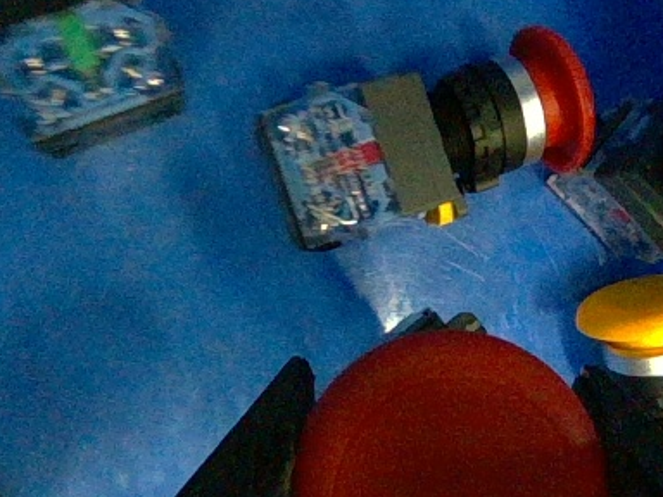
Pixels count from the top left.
How far is the yellow button at pixel x=653, y=309 from where the picture was taken? (Unit: cm) The depth is 16.5 centimetres.
Find the real distance, not the image one, between the yellow button at pixel x=653, y=309 and the red button at pixel x=451, y=490. (Unit: cm) I get 10.9 centimetres.
Please report the distance between the lens and the red button at pixel x=451, y=490. (Unit: cm) 7.9 centimetres or so.
depth from camera for the spot at x=14, y=492
(Unit: cm) Estimated at 16.0 centimetres.
Hey, which is nearer the camera, the spot at x=275, y=88 or the spot at x=430, y=199? That's the spot at x=430, y=199.
